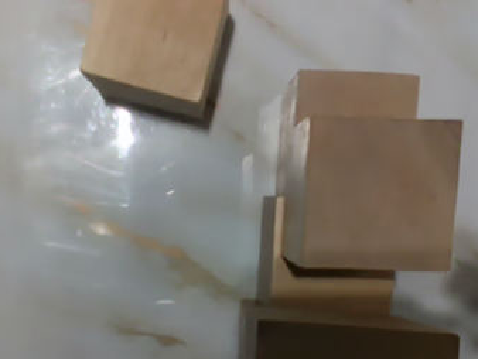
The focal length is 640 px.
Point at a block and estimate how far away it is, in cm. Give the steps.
Pixel: (153, 43)
Opposite edges: (90, 34), (216, 60)
Size in the image = sqrt((216 - 90)^2 + (60 - 34)^2) = 129 px
Physical size ≈ 5.8 cm
Distance = focal length * physical size / size in the image = 640 * 5.8 / 129 = 28.8 cm
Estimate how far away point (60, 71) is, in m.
0.347
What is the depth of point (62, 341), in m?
0.358
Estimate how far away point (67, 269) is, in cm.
35.6
